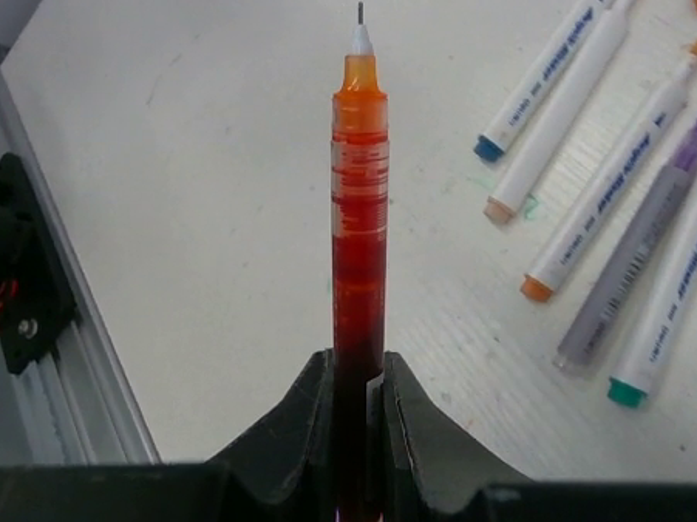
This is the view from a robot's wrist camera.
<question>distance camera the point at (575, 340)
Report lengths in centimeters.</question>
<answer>Looks like 21.1 cm.</answer>
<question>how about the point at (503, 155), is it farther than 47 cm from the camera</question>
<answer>nope</answer>
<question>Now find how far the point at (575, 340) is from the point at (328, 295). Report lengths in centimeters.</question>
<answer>I'd say 12.1 cm.</answer>
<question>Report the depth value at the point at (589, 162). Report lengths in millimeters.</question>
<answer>Its depth is about 233 mm.</answer>
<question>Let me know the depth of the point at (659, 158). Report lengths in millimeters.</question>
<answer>Close to 218 mm.</answer>
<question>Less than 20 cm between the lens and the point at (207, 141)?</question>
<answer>nope</answer>
